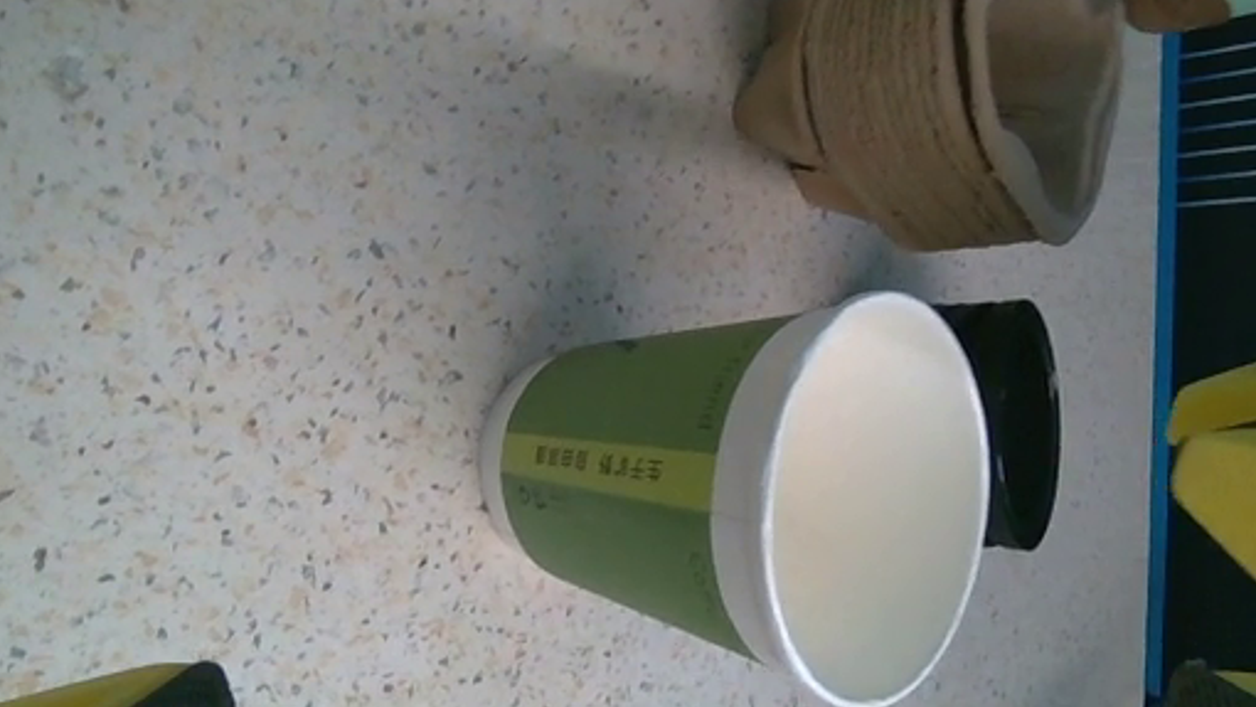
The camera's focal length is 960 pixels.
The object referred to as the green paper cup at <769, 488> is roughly 115 millimetres long.
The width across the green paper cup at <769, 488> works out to 75 millimetres.
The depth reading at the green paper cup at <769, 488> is 173 millimetres.
